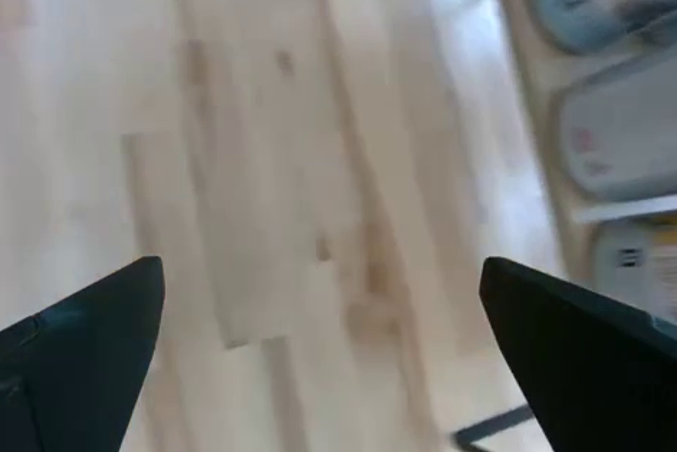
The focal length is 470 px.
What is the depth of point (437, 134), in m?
0.391
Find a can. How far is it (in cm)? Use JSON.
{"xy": [656, 117], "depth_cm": 18.3}
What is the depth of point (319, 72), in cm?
36.7
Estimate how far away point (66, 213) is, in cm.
29.8
